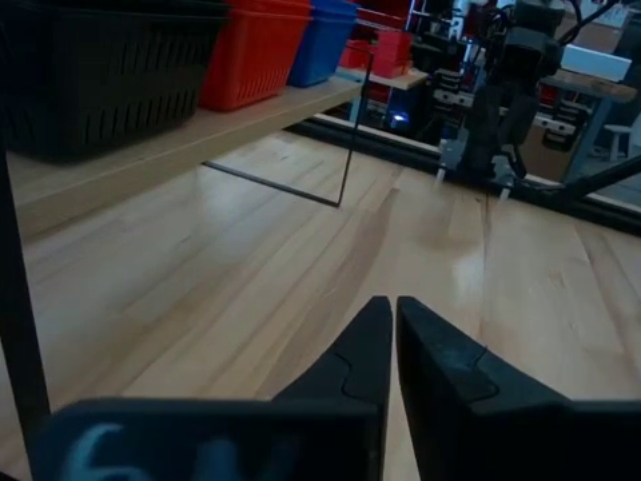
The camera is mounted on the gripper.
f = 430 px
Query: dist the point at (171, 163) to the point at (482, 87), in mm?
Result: 425 millimeters
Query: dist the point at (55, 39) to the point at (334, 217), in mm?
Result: 378 millimeters
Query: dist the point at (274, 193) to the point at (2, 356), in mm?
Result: 324 millimeters
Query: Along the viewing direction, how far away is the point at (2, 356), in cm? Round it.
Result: 27 centimeters
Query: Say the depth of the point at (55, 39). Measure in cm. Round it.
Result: 14 centimeters
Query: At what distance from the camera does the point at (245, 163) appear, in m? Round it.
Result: 0.60 meters
